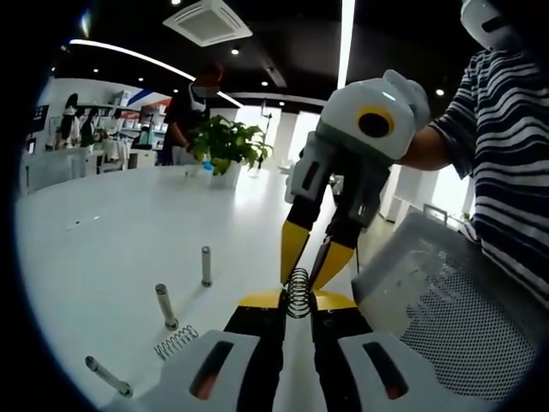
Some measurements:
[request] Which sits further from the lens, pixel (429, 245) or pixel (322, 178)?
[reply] Pixel (429, 245) is the farther one.
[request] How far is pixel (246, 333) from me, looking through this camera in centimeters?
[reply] About 6.3 centimetres.
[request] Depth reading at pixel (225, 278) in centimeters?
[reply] It's 24.3 centimetres away.
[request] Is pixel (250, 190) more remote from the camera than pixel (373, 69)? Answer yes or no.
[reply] no
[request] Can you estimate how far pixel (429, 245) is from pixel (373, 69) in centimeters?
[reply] I get 318.5 centimetres.
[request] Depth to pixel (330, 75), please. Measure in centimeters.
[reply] Approximately 253.5 centimetres.
